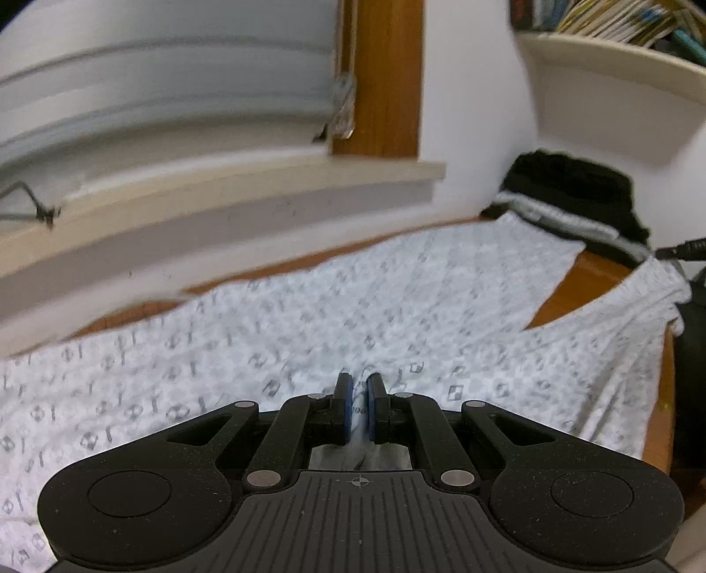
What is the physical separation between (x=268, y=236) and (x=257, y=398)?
23.2 centimetres

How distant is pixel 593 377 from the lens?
0.633 ft

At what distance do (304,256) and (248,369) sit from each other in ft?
0.753

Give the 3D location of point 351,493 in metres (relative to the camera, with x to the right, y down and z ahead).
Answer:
(-0.002, 0.036, 0.054)

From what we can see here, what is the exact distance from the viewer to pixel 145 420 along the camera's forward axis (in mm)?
141

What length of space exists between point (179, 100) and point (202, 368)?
0.300m

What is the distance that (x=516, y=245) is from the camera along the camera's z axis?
1.550ft

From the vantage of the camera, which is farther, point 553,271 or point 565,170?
point 565,170

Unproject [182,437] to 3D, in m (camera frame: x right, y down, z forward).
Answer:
(-0.046, 0.035, 0.071)

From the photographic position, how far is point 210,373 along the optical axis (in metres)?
0.181

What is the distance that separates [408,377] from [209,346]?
5.32 inches

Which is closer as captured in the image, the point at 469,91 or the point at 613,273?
the point at 613,273

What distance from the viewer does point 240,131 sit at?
0.364 meters

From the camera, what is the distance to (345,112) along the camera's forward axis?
0.403 metres

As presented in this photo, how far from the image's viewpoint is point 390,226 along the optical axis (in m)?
0.484

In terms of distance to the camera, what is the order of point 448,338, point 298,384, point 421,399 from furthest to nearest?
1. point 448,338
2. point 298,384
3. point 421,399

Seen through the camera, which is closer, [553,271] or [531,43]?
[553,271]

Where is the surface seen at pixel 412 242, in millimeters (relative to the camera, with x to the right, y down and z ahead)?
(70, -79, 430)

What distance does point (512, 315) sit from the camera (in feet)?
0.941

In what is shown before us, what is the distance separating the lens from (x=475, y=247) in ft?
1.457

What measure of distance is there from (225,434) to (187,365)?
13.3cm

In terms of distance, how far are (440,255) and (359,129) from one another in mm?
210

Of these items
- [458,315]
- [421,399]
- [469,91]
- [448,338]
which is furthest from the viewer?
[469,91]
